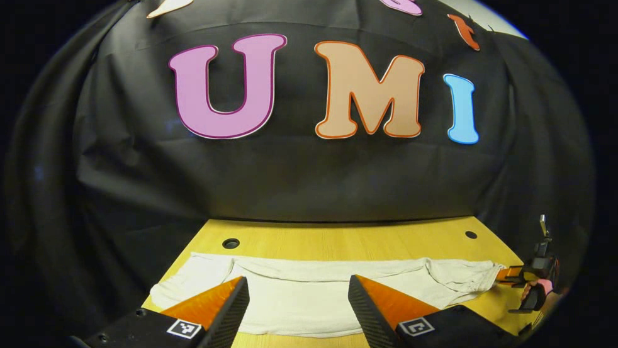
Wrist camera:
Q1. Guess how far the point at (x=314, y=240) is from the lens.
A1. I'd say 0.554 m.

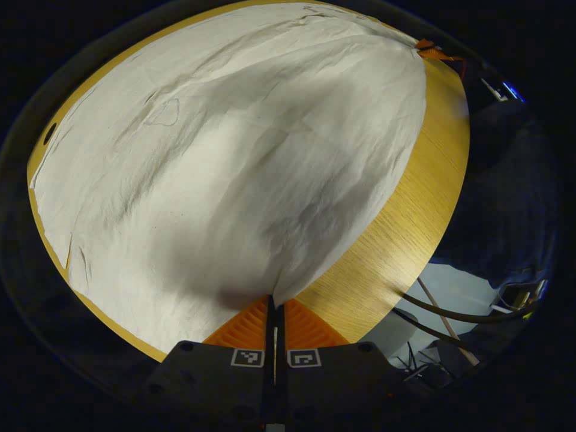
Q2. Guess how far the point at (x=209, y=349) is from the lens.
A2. I'd say 0.059 m.

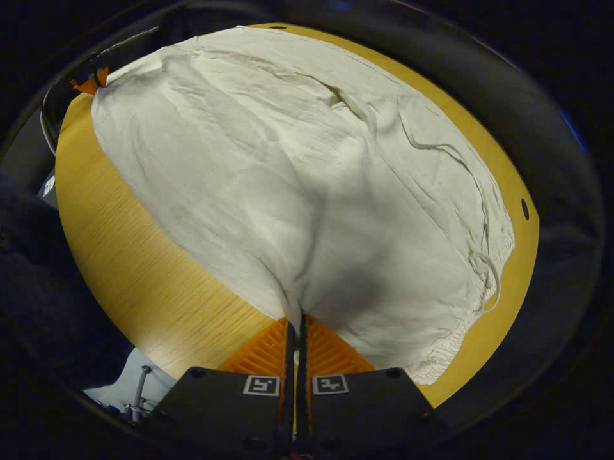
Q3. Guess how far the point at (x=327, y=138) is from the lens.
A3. I'd say 0.156 m.

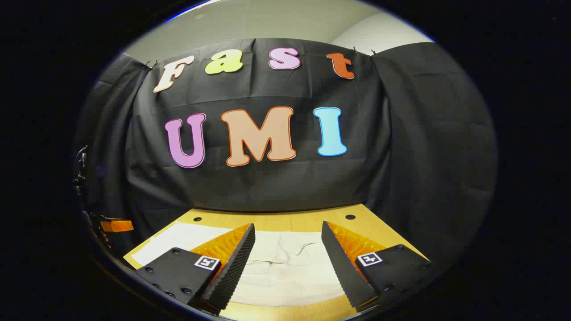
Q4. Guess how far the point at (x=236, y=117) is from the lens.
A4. I'd say 0.681 m.

